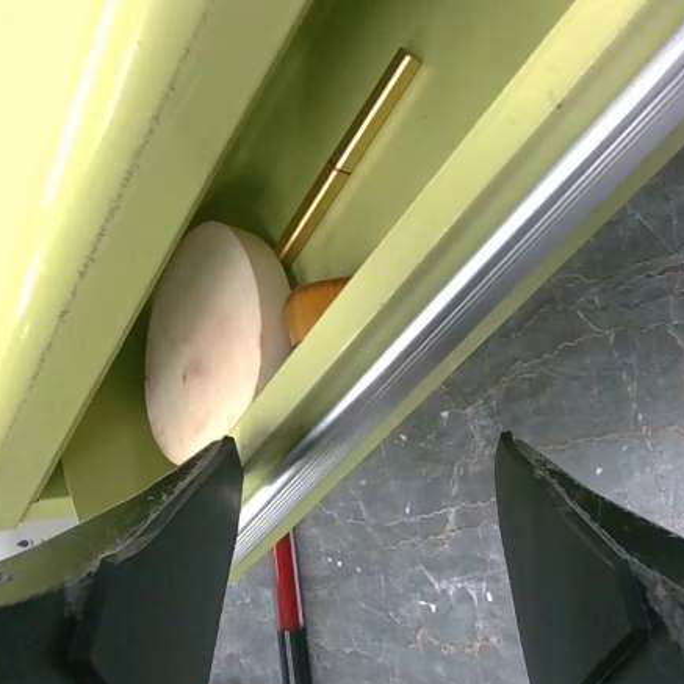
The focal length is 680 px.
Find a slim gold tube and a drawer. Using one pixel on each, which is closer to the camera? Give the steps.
Slim gold tube: at (398, 74), depth ≈ 19.4 cm
Drawer: at (10, 196), depth ≈ 15.0 cm
Compare the depths: 15.0 < 19.4
Closer to the camera: drawer
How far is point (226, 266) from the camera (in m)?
0.228
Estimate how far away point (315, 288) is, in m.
0.205
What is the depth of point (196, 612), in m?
0.111
